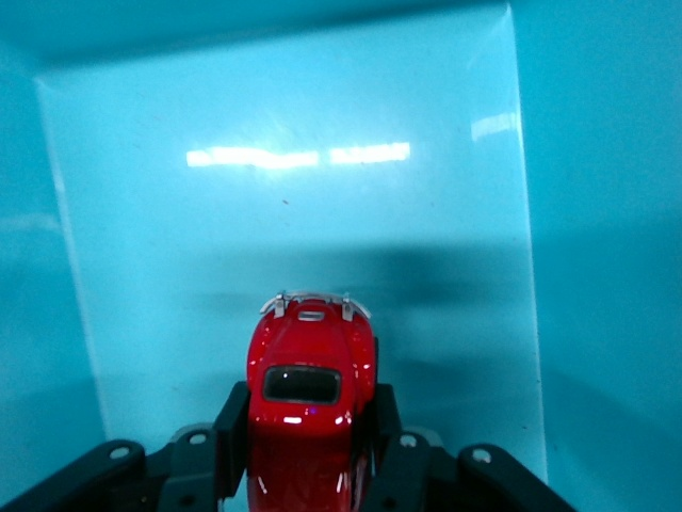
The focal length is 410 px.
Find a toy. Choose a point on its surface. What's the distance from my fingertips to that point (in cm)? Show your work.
Where the fingertips would meet: pixel (316, 407), depth: about 16.4 cm
Toy: pixel (312, 396), depth: about 12.5 cm
Forward = object depth - fingertip depth = 12.5 - 16.4 = -3.9 cm
Right of the fingertips: about 0.1 cm
Down from the fingertips: about -1.8 cm
Distance = sqrt(forward^2 + right^2 + down^2) = sqrt((-3.9)^2 + 0.1^2 + (-1.8)^2) = 4.3 cm
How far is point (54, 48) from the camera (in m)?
0.173
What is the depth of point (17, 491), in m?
0.166
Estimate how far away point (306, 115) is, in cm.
18.4
